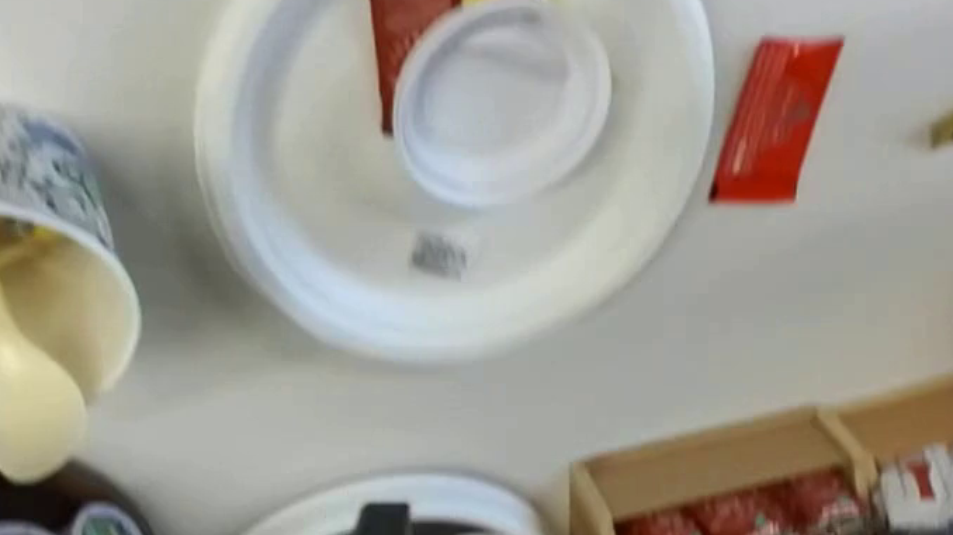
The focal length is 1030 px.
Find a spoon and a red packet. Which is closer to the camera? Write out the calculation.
Spoon: at (30, 405), depth ≈ 33.6 cm
Red packet: at (793, 63), depth ≈ 46.8 cm
Depths: 33.6 < 46.8
Answer: spoon
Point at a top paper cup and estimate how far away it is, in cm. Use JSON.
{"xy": [6, 169], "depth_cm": 33.4}
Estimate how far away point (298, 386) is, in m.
0.504
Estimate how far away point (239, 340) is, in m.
0.478
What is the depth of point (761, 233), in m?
0.527
